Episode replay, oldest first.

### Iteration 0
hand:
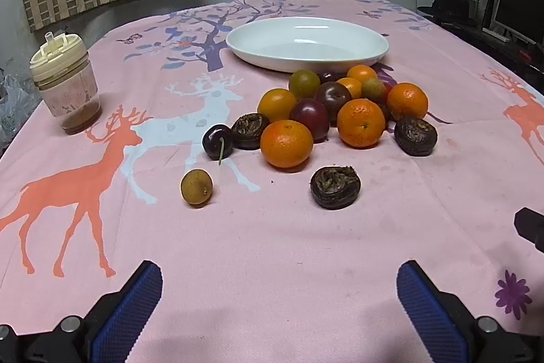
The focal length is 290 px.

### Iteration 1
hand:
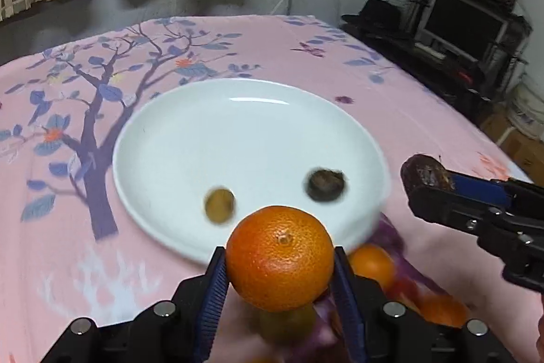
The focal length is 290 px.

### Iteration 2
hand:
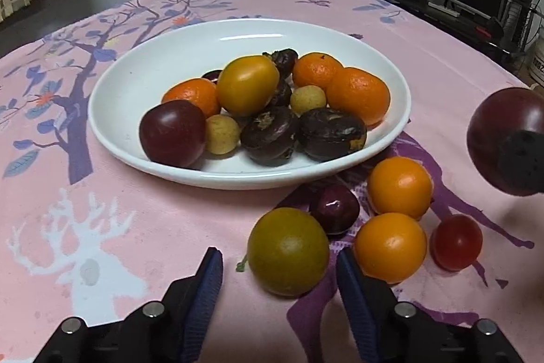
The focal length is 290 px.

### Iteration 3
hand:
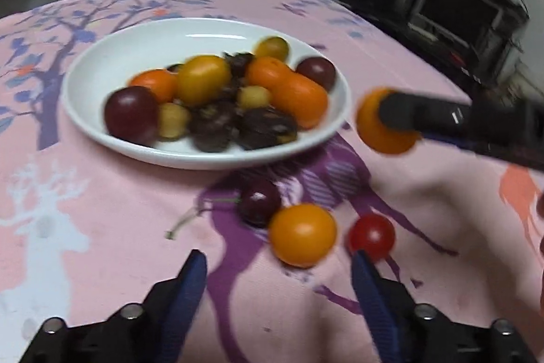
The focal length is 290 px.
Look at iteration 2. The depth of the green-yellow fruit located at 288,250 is 4.5 inches.
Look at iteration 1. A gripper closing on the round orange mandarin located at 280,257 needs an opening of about 1.6 inches.
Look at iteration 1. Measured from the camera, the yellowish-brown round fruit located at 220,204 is 8.3 inches away.
